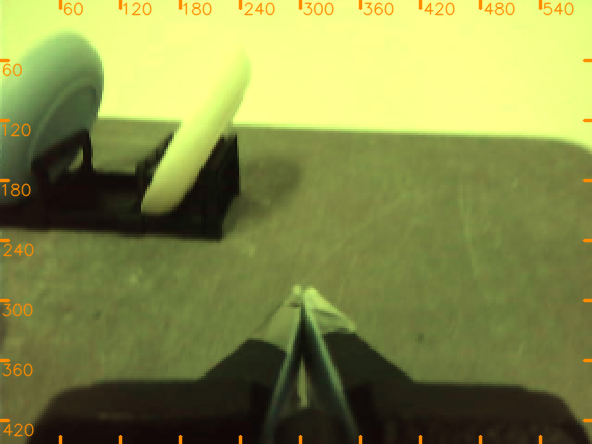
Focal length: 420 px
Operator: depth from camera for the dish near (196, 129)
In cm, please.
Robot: 34.1 cm.
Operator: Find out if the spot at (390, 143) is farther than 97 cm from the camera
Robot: No.
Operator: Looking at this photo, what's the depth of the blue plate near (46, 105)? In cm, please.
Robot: 37.5 cm.
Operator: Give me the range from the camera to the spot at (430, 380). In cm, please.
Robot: 28.4 cm.
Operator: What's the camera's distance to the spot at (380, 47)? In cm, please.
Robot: 70.2 cm.
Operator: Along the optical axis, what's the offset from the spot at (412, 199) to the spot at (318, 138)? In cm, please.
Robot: 19.7 cm.
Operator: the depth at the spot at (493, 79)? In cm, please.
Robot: 71.3 cm.
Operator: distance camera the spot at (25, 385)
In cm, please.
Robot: 27.0 cm.
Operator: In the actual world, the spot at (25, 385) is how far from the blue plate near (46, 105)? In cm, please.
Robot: 24.0 cm.
